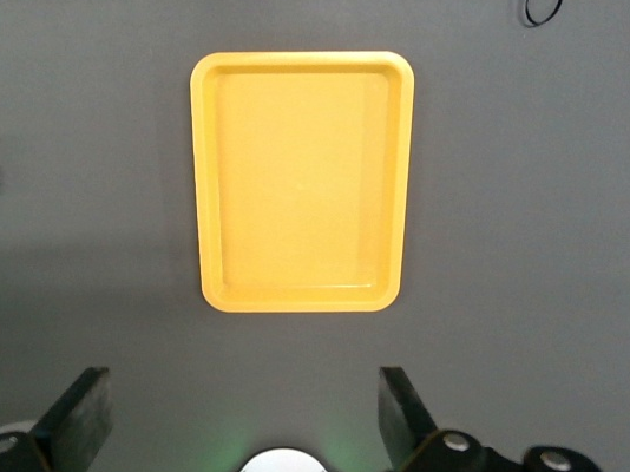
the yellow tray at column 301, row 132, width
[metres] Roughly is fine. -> 0.26 metres
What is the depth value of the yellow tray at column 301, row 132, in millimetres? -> 581 millimetres
